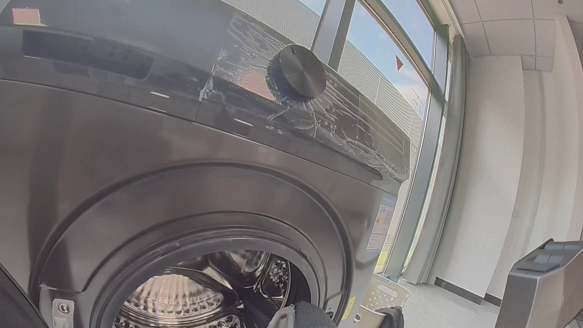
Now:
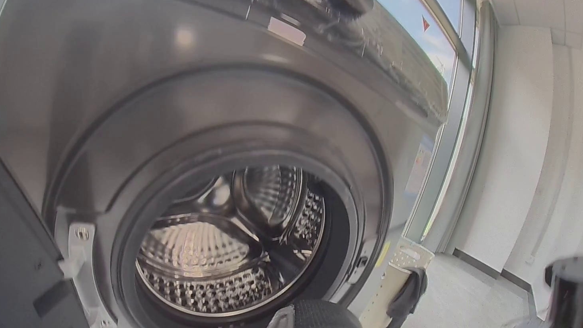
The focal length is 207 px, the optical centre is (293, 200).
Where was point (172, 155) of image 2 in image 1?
[136, 248]
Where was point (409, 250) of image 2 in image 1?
[386, 288]
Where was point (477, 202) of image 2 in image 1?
[455, 231]
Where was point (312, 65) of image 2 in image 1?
[262, 157]
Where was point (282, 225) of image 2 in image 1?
[255, 273]
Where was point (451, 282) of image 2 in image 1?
[433, 313]
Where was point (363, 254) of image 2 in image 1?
[328, 310]
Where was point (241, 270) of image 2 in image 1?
[216, 318]
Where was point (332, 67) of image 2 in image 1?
[282, 155]
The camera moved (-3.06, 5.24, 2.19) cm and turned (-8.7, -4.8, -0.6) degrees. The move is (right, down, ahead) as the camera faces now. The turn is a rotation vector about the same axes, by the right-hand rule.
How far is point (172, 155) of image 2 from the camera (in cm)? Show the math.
Same point in image 1: (136, 248)
Lens distortion: too large to triangulate
Depth by eye ≈ 14.9 cm
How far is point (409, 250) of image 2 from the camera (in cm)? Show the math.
Same point in image 1: (386, 288)
Lens distortion: too large to triangulate
Depth by eye ≈ 92.0 cm
